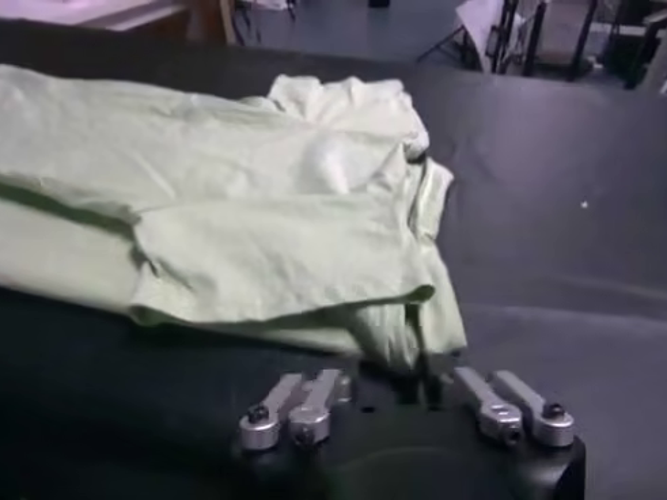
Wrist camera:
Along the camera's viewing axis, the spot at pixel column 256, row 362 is 24.8 centimetres out.
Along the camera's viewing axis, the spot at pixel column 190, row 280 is 27.6 centimetres out.
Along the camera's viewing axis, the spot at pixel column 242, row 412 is 22.5 centimetres out.
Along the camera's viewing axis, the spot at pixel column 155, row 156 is 39.8 centimetres out.
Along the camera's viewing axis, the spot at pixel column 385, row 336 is 25.8 centimetres out.
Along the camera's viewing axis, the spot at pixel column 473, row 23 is 289.3 centimetres out.
